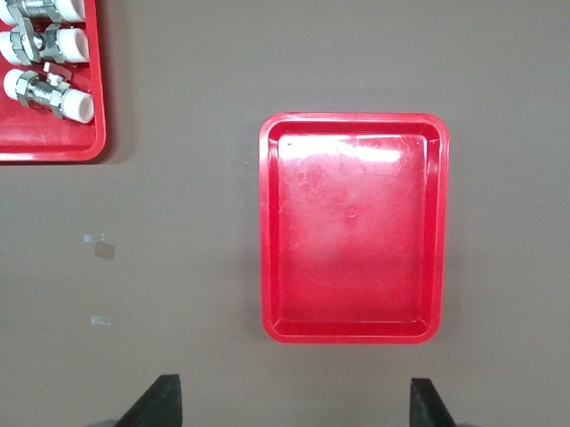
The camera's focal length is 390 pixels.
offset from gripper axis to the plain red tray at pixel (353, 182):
right by 5.6 cm, then up by 10.2 cm
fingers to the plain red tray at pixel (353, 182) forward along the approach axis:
42.6 cm
